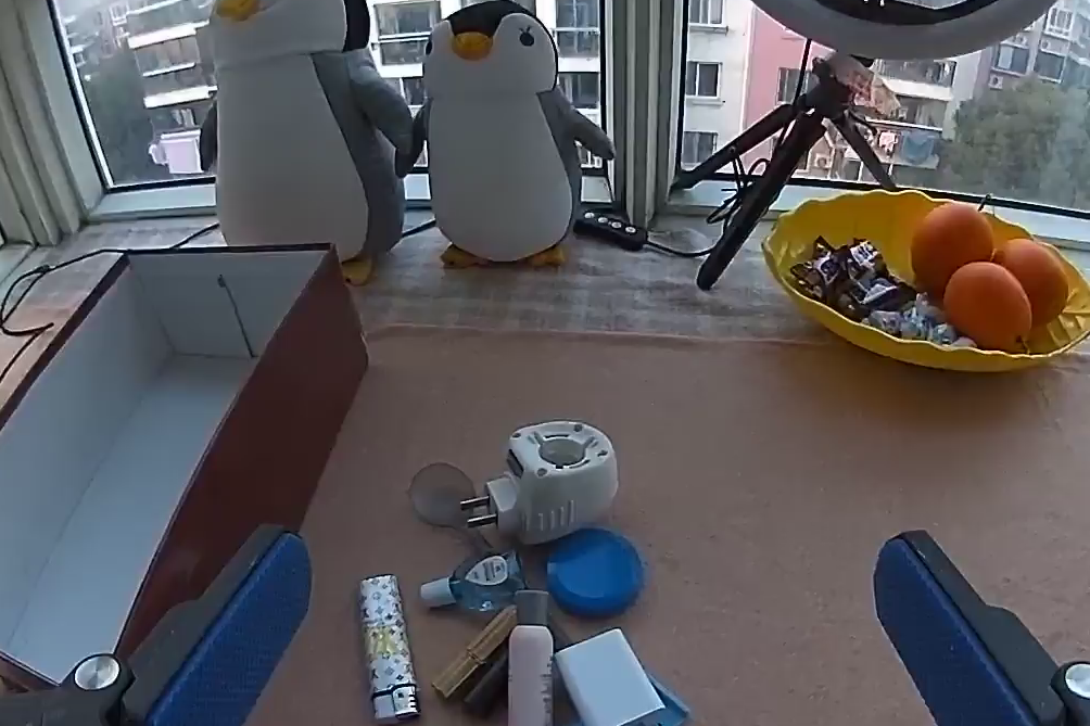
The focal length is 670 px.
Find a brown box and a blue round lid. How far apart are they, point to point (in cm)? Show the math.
Brown box: pixel (179, 419), depth ≈ 42.6 cm
Blue round lid: pixel (595, 571), depth ≈ 33.2 cm
Gap across the image ≈ 31.0 cm
Depth gap = 42.6 − 33.2 = 9.4 cm
Total distance = √(gap across the image² + depth gap²) = √(31.0² + 9.4²) = 32.4 cm
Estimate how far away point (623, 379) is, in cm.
45.6
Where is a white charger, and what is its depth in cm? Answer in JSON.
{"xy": [613, 693], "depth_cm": 26.7}
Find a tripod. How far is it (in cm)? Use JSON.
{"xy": [824, 101], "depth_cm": 46.7}
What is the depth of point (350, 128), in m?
0.500
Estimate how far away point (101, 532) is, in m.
0.346
